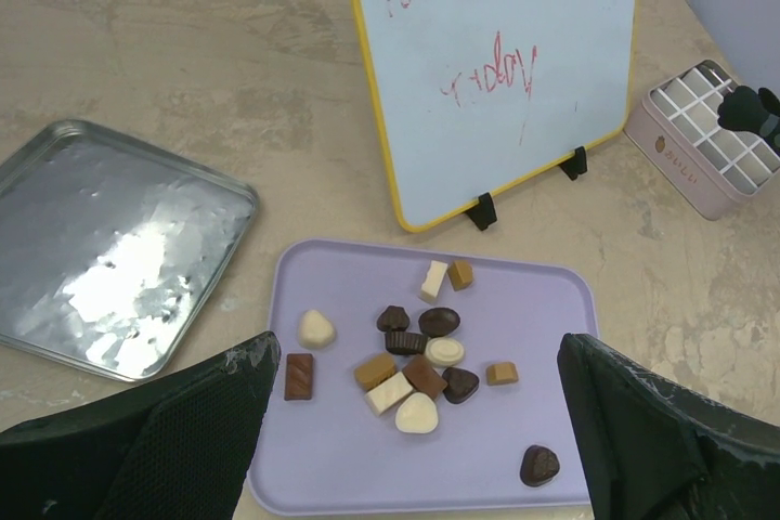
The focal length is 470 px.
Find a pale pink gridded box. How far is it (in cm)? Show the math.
Pixel: (718, 163)
Endpoints: (659, 84), (756, 192)
Size in pixels = sqrt((756 - 659)^2 + (192 - 84)^2) = 145 px
Physical size ≈ 18.3 cm
Distance = focal length * physical size / size in pixels = 470 * 18.3 / 145 = 59.3 cm
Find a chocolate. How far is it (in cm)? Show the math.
Pixel: (438, 322)
Endpoints: (418, 324), (459, 319)
Size in pixels = sqrt((459 - 418)^2 + (324 - 319)^2) = 41 px
Physical size ≈ 3.6 cm
Distance = focal length * physical size / size in pixels = 470 * 3.6 / 41 = 41.3 cm
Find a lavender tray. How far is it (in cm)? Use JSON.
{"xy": [339, 465], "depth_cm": 35.2}
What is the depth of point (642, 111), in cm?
58.5
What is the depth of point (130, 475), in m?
0.078
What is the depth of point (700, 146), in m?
0.574
